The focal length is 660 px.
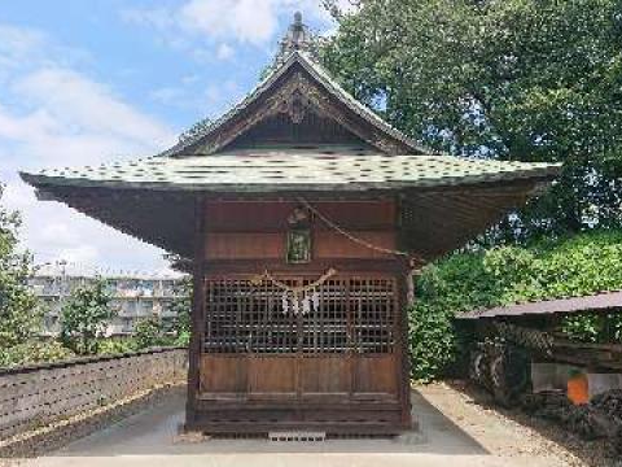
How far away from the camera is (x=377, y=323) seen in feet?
38.4

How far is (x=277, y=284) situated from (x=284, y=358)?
4.25 ft

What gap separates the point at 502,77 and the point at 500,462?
976 inches

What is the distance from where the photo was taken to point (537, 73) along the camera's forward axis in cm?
2918

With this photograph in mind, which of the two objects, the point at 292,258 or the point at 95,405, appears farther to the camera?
the point at 95,405

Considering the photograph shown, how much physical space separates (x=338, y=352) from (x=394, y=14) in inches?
928

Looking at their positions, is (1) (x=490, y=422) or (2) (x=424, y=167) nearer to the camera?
(2) (x=424, y=167)

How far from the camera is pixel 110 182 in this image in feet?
34.8

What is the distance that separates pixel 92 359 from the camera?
51.6 feet

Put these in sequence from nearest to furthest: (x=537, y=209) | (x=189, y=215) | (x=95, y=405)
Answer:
(x=189, y=215)
(x=95, y=405)
(x=537, y=209)

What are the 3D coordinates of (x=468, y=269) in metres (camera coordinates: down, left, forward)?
(1.31, -5.80, 24.28)

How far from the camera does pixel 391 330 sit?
11.6m

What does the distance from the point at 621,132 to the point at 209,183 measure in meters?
21.8

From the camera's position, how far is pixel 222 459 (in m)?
9.76

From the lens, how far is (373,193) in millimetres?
11066

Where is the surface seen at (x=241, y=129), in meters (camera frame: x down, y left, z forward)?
(-2.07, 1.37, 13.11)

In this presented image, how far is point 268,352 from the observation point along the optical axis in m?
11.7

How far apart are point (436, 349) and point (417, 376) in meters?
1.15

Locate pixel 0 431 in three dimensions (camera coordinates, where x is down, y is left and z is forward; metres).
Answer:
(3.31, 5.20, 11.13)

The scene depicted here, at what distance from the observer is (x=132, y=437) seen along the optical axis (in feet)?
38.4

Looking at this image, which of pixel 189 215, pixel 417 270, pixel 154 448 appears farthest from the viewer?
pixel 417 270

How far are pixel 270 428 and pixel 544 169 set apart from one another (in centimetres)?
624

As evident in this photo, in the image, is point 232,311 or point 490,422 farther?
point 490,422
